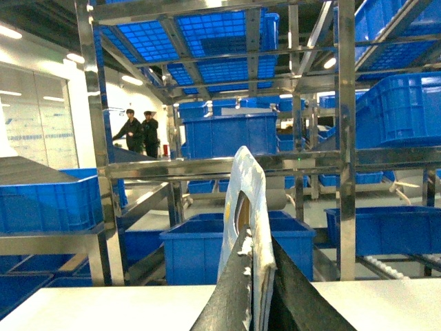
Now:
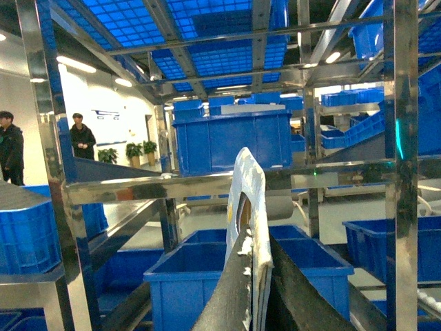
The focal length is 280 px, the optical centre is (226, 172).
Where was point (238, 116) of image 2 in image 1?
[235, 117]
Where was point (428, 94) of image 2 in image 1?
[372, 105]
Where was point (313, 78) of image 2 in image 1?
[299, 86]
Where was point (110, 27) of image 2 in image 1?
[137, 46]
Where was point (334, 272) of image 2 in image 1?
[300, 234]
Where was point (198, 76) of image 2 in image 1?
[204, 83]
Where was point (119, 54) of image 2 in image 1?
[142, 66]
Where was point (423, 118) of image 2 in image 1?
[368, 122]
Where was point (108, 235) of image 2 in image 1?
[130, 208]
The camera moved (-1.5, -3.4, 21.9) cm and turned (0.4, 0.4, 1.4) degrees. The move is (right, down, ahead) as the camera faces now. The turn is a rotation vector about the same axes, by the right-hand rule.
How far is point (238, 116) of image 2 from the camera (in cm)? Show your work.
In image 1: (235, 117)
Lens distortion: small
Without the rotation = (235, 117) rotated by (-0.4, -0.4, -1.4) degrees = (232, 119)
Shift in x = 232 − 238 = -6 px, too small to triangulate
Depth ≈ 79.8 cm
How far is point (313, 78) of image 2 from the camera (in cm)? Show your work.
In image 1: (299, 86)
Lens distortion: small
Without the rotation = (299, 86) rotated by (-0.4, -0.4, -1.4) degrees = (295, 87)
Shift in x = 295 − 313 = -18 px
Pixels from centre = 295 − 226 = 69 px
Depth = (focal length × move right − pixels from centre × move ahead) ÷ shift = (280 × (-1.5) − 69 × 21.9) ÷ (-18) = (-420 − 1511.1) ÷ (-18) = -1931.1 ÷ (-18) = 107.3 cm
